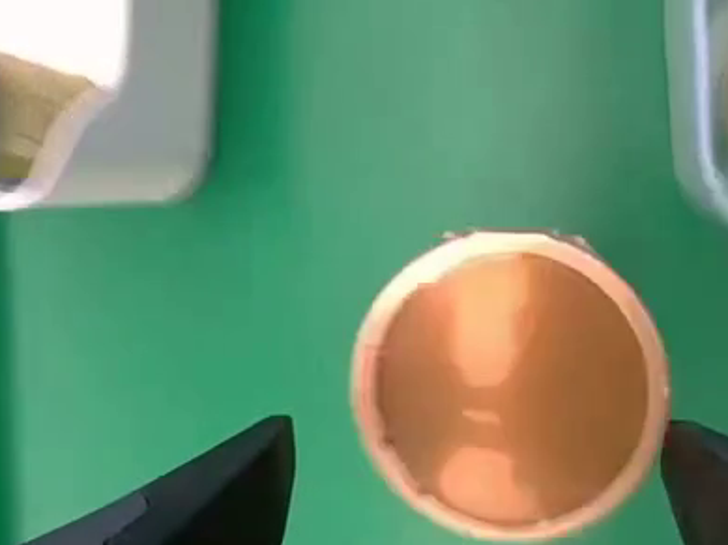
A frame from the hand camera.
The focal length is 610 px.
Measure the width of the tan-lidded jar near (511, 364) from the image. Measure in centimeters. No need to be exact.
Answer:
It's about 6 centimeters across.
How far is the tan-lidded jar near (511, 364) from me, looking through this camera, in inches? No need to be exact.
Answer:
Maybe 4 inches.
